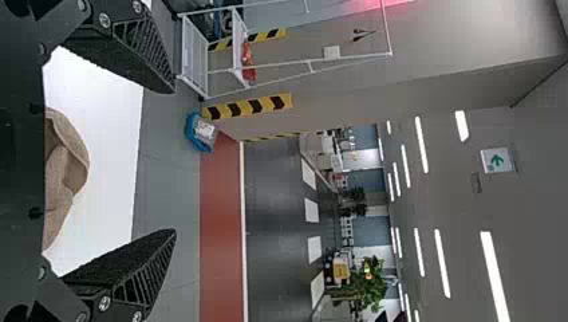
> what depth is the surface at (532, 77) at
84.2 in.
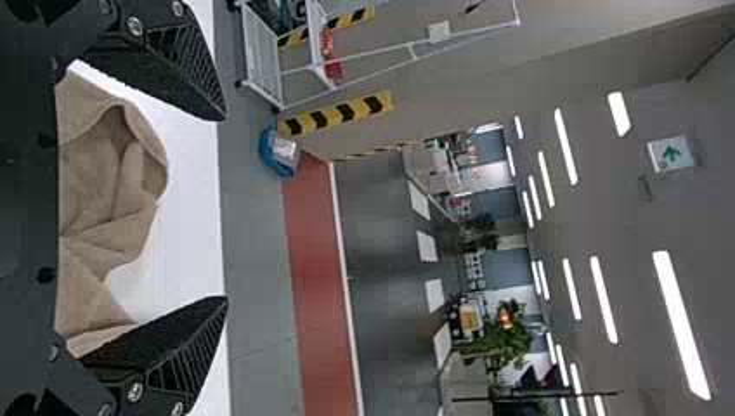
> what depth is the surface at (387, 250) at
183.2 in.
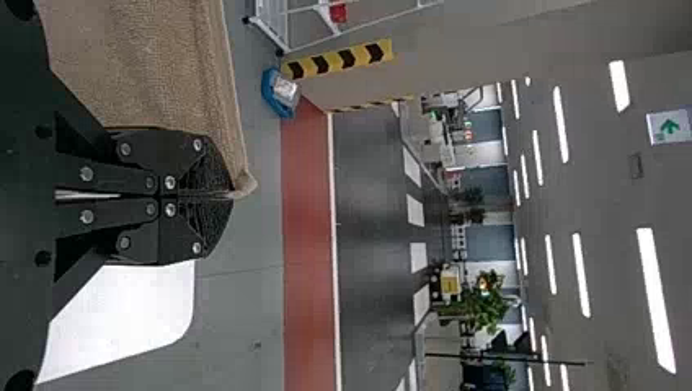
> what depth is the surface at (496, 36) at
83.3 in.
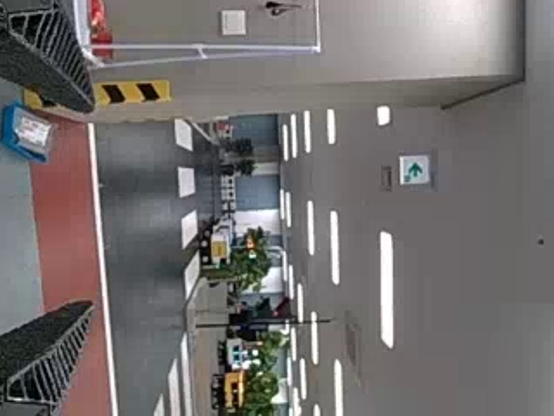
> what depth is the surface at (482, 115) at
97.3 in.
